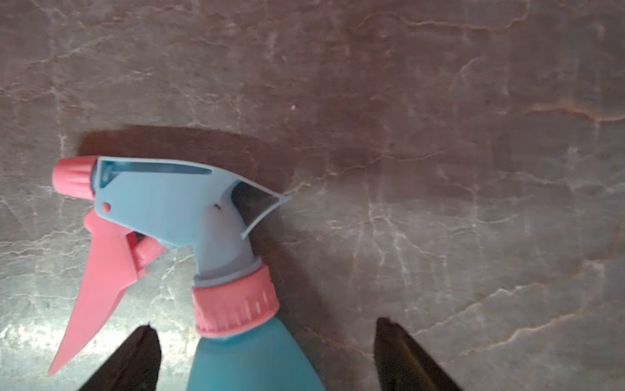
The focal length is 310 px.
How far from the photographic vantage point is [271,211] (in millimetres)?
133

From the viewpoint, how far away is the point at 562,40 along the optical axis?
141 mm

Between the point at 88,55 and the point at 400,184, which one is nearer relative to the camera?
the point at 88,55

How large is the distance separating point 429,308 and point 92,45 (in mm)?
178

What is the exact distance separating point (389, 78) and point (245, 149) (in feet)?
0.211

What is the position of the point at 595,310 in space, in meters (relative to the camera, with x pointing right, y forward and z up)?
(0.129, 0.174, -0.048)

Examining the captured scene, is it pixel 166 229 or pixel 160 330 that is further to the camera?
pixel 160 330

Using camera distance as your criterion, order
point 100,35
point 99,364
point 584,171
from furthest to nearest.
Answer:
1. point 584,171
2. point 99,364
3. point 100,35

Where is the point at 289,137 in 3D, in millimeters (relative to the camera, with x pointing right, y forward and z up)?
(-10, 127, 22)

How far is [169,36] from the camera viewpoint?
11.0 centimetres

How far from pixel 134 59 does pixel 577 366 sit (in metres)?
0.240

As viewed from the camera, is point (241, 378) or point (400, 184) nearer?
point (241, 378)

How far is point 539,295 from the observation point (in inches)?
6.58

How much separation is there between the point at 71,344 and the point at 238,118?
103 mm

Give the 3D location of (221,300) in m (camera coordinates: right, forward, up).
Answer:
(-0.032, 0.109, -0.034)

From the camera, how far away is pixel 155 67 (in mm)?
112

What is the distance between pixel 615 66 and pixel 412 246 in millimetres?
109

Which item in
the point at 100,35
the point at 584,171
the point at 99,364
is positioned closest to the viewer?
the point at 100,35

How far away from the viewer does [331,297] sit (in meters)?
0.148

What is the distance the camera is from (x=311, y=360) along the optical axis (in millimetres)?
153

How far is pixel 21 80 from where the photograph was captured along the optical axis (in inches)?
4.05

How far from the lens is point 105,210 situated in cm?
10.6

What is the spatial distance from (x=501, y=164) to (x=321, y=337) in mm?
106
